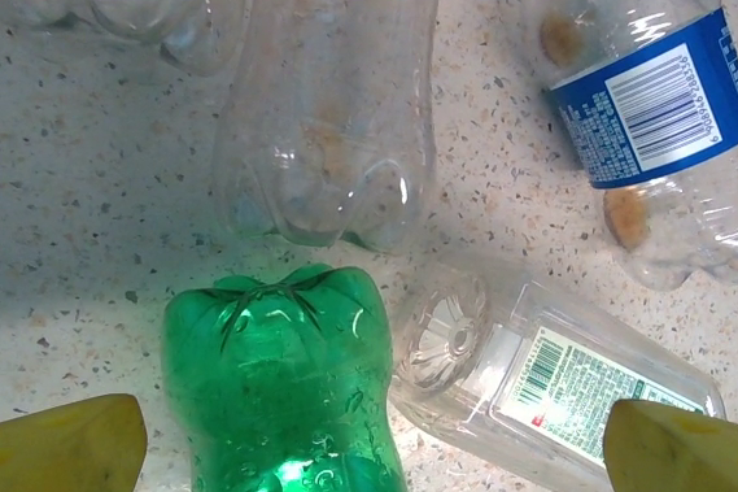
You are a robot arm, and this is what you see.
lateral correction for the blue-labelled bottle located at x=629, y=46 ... right
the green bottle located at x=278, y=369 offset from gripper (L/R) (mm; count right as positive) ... -23
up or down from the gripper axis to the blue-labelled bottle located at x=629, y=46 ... up
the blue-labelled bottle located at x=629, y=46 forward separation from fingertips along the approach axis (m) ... 0.102
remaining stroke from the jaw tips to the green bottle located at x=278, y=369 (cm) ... 2.5
